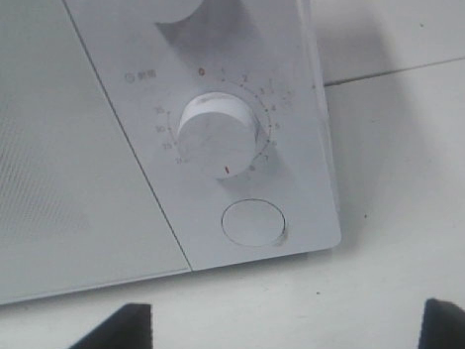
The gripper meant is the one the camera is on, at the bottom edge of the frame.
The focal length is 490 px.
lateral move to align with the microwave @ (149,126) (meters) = left by 0.063
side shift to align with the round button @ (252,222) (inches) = left by 0.6
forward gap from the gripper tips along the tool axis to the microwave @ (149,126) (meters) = 0.138
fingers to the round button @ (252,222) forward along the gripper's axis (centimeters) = 15.5
